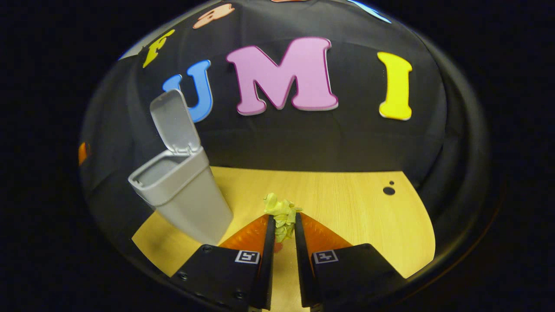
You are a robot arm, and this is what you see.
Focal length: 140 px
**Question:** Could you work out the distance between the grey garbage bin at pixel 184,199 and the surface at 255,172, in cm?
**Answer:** Around 44.8 centimetres.

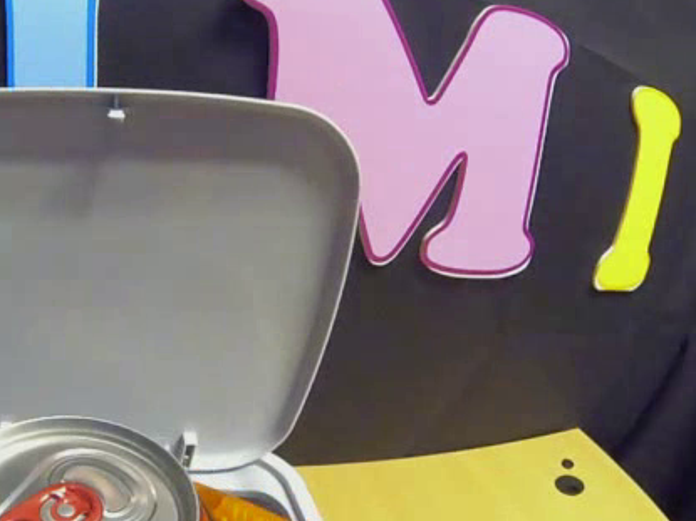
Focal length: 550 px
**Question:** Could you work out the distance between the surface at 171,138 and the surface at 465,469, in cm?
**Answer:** Around 71.3 centimetres.

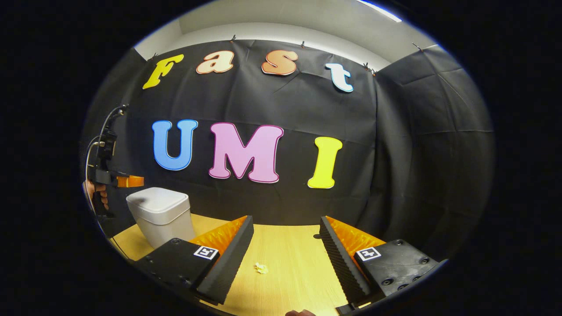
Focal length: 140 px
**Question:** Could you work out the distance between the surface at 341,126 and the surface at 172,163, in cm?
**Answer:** Around 99.4 centimetres.

